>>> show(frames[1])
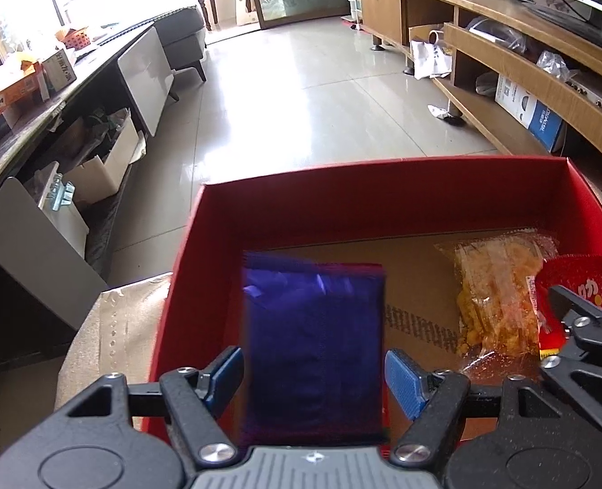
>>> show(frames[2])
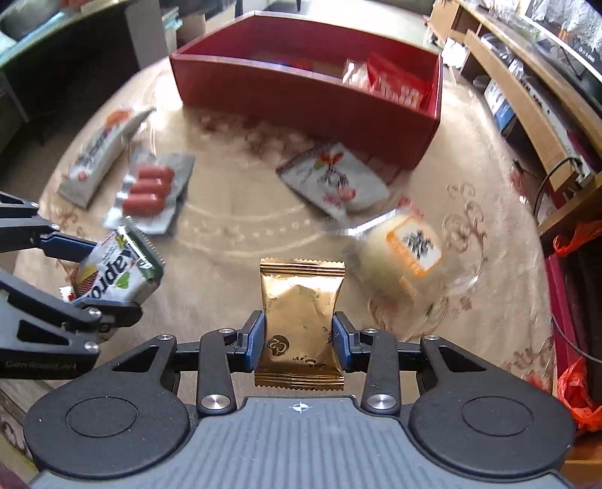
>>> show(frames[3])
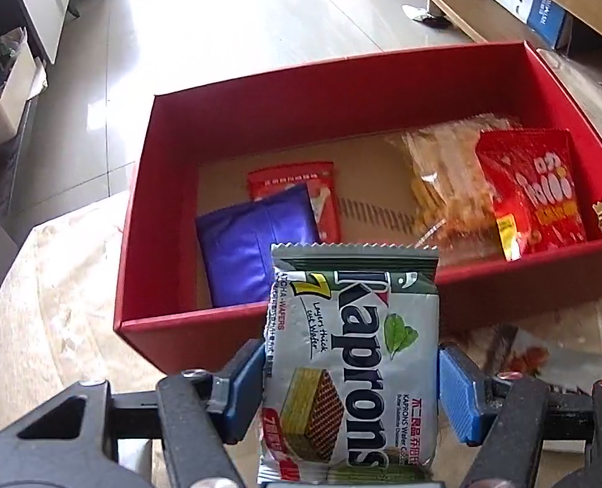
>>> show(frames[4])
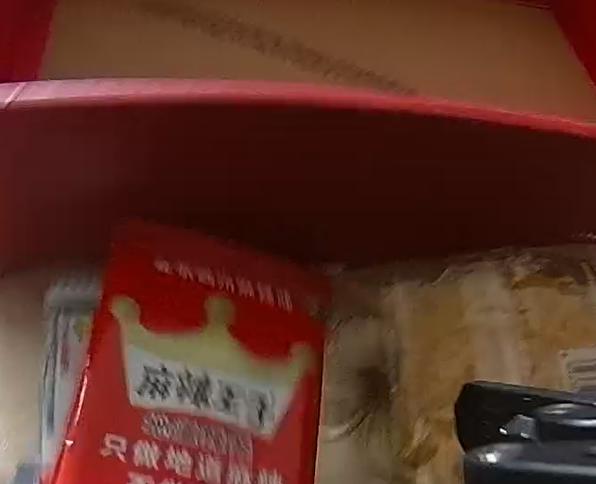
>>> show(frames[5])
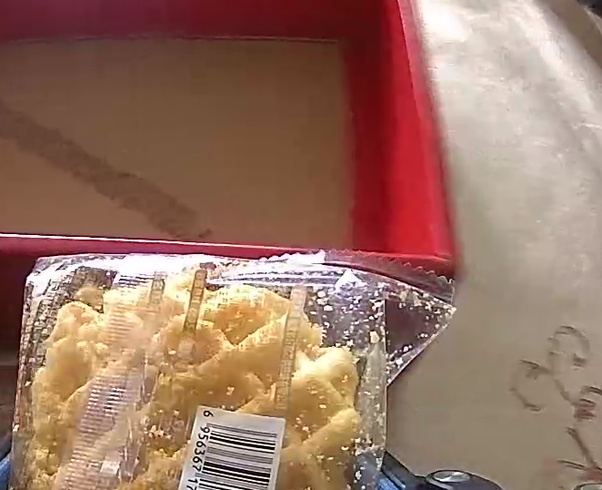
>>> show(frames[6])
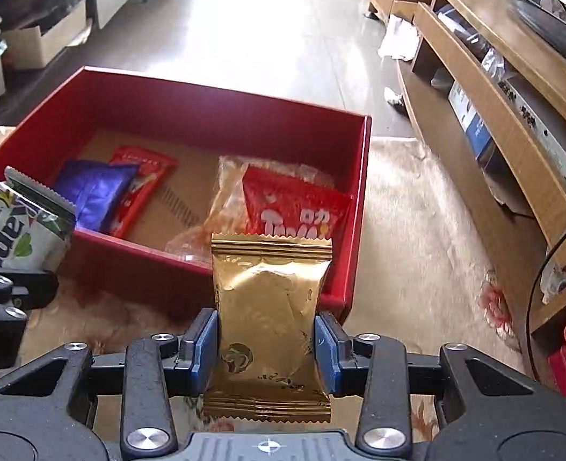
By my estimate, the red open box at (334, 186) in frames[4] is 17.4 cm from the camera.
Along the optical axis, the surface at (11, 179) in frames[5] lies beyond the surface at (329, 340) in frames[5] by 13.5 cm.
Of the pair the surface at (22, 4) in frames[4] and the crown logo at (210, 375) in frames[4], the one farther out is the surface at (22, 4) in frames[4].
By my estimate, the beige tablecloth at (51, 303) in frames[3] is 29.9 cm from the camera.
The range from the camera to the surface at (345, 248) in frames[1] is 24.8 cm.
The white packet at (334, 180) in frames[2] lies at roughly 22.2 cm from the camera.
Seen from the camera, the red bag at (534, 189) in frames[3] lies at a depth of 25.3 cm.
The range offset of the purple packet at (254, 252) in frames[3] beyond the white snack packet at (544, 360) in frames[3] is 5.2 cm.
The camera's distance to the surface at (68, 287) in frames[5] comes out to 12.7 cm.
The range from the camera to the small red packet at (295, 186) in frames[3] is 30.0 cm.
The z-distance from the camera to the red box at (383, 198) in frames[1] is 22.6 cm.
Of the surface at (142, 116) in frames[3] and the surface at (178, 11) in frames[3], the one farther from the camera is the surface at (178, 11) in frames[3].
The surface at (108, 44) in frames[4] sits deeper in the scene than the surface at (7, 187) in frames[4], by 9.4 cm.
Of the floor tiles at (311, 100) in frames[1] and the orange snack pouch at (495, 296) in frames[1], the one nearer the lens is the orange snack pouch.
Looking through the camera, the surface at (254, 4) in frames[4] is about 28.0 cm away.
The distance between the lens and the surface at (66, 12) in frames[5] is 29.7 cm.
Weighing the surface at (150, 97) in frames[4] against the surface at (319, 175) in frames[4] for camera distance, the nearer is the surface at (150, 97) in frames[4].
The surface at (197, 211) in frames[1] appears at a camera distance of 20.9 cm.
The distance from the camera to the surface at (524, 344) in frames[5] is 23.2 cm.
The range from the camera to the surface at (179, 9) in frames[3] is 115.3 cm.
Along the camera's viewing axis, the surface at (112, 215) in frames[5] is 25.1 cm out.
